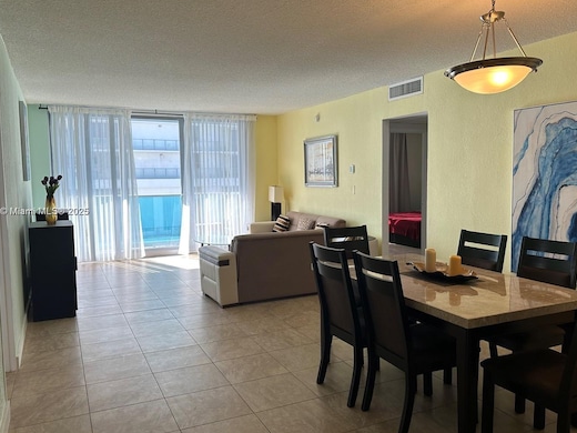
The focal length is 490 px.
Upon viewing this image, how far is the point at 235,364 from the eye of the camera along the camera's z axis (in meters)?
3.55

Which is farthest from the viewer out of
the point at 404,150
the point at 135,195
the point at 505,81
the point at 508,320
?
the point at 404,150

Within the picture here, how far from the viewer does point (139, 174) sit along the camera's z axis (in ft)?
28.6

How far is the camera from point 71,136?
7.60m

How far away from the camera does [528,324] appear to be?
2331 mm

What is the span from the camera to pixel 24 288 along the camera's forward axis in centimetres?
486

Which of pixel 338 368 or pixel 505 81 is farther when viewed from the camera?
pixel 338 368

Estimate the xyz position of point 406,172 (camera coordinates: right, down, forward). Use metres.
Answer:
(2.34, -0.87, 9.53)

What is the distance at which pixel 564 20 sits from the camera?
3.37m

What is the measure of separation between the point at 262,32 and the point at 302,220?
13.0 ft

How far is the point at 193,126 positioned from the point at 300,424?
6.51m

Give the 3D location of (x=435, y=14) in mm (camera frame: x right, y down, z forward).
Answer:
(981, -1343, 3204)

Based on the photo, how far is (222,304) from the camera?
4998 millimetres

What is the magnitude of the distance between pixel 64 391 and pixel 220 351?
3.65ft

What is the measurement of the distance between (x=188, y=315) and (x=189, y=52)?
8.06ft

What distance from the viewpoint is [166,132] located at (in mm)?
8682

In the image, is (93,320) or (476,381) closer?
(476,381)

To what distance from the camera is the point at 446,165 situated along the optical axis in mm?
5018

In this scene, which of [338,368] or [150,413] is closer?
[150,413]

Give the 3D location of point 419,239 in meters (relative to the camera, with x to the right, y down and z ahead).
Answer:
(2.12, 0.37, 7.76)

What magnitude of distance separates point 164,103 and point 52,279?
351 centimetres

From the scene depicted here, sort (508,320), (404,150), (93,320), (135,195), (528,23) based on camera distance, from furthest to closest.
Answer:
(404,150), (135,195), (93,320), (528,23), (508,320)

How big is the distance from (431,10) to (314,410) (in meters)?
2.60
